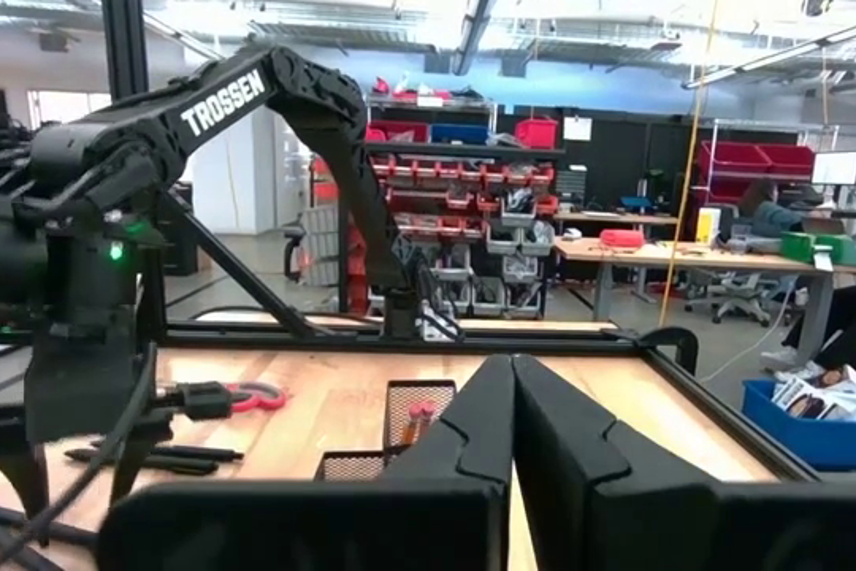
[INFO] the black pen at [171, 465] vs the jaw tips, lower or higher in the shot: Lower.
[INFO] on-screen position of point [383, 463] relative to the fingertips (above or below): Below.
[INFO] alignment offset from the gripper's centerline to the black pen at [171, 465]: Left 26.0 cm / down 24.6 cm.
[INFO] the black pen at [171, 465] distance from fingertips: 44.5 cm.
